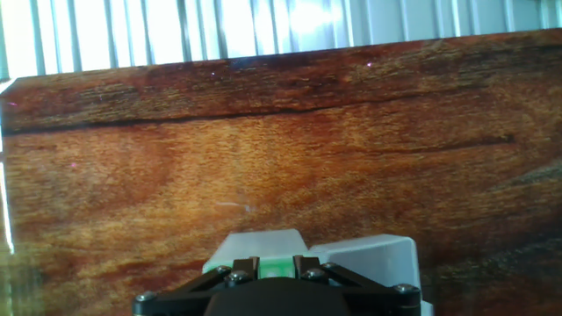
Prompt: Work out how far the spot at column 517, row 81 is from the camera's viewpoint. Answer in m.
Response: 0.448 m

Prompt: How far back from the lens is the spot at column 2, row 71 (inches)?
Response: 17.1 in

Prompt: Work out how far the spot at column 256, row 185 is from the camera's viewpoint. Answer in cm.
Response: 44.0 cm

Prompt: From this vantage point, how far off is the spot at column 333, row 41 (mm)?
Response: 445 mm

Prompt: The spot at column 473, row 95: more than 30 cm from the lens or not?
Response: yes

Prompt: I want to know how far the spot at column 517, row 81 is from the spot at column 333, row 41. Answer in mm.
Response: 212 mm

